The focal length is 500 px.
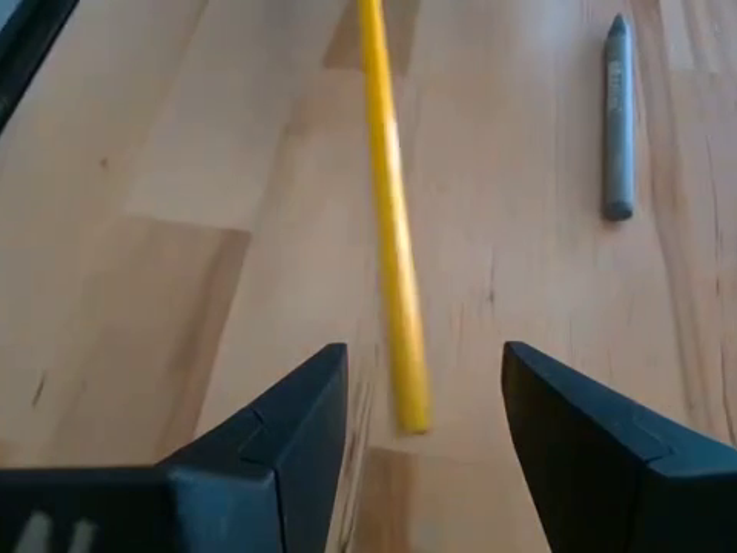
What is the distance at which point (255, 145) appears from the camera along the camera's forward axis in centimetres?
16.1

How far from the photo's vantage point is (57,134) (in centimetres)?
16.5

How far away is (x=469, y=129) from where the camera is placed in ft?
0.53

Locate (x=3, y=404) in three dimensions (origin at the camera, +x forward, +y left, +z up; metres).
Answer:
(0.128, 0.093, -0.033)

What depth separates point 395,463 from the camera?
0.12 m

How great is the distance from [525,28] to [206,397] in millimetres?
166

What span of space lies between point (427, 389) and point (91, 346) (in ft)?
0.29

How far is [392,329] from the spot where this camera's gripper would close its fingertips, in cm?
2.6

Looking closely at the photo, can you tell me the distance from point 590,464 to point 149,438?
0.10m

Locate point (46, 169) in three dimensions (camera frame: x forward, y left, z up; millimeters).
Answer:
(159, 102, 34)

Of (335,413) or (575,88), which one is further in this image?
(575,88)

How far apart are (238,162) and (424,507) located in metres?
0.11

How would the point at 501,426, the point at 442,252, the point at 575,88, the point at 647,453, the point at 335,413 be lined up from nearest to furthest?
the point at 647,453
the point at 335,413
the point at 501,426
the point at 442,252
the point at 575,88

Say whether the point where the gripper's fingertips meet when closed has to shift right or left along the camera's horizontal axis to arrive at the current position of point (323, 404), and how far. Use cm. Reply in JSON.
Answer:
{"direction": "left", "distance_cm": 2.1}

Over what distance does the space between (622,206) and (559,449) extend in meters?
0.09

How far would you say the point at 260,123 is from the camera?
165mm

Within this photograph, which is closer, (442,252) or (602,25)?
(442,252)

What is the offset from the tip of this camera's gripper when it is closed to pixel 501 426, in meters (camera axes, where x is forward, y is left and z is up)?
(0.014, -0.019, -0.018)

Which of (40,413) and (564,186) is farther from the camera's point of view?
(564,186)

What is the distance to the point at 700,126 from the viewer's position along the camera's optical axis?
161 mm

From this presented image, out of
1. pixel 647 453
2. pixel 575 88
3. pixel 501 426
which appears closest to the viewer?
pixel 647 453

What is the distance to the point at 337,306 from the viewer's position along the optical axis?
0.449 ft

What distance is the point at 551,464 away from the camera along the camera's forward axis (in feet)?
0.26

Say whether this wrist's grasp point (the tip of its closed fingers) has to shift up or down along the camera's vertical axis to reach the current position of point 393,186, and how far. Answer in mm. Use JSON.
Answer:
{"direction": "up", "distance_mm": 47}

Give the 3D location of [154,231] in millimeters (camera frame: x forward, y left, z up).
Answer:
(149, 63, 13)

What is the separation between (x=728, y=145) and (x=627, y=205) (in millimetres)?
48

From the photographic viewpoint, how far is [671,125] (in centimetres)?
16.1
